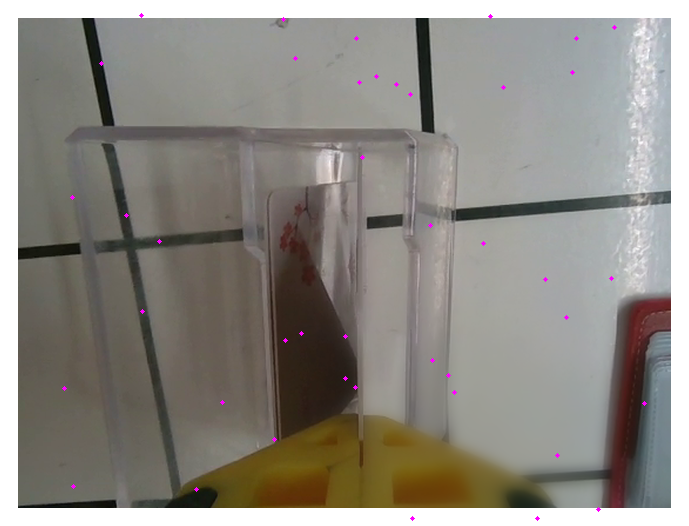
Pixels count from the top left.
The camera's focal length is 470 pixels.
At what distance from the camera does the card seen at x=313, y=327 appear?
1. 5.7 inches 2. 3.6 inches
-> 2
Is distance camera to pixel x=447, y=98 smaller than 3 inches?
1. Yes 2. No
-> 2
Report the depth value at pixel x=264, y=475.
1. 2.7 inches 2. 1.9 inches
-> 1
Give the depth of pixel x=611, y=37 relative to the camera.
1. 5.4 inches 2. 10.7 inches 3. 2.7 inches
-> 1
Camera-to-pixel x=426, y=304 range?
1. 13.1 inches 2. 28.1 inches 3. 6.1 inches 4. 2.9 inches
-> 3
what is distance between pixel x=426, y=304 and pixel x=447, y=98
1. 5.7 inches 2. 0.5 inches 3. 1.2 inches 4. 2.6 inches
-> 4
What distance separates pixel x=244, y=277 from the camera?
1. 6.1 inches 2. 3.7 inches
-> 1
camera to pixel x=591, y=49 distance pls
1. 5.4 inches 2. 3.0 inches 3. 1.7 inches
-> 1
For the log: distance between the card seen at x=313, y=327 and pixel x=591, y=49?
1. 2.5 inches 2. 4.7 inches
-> 2
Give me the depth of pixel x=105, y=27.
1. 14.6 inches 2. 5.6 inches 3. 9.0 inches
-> 2
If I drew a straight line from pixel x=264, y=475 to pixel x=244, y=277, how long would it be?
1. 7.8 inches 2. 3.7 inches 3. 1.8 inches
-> 2
